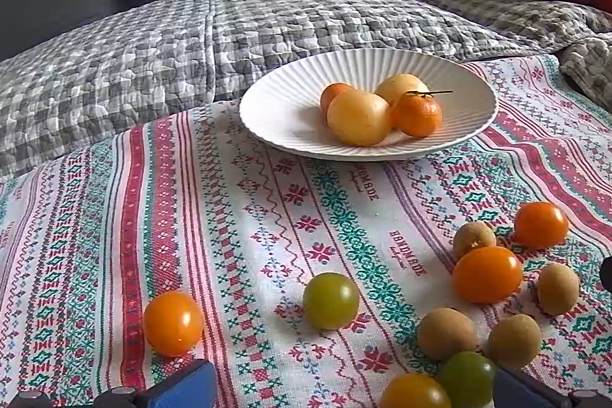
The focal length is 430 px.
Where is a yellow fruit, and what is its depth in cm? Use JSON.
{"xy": [356, 116], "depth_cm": 30.1}
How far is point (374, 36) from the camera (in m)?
0.43
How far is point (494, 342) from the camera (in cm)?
19.7
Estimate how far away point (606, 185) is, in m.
0.30
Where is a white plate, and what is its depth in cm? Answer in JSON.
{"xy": [279, 109], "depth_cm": 34.7}
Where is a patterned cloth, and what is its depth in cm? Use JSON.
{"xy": [28, 284], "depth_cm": 24.7}
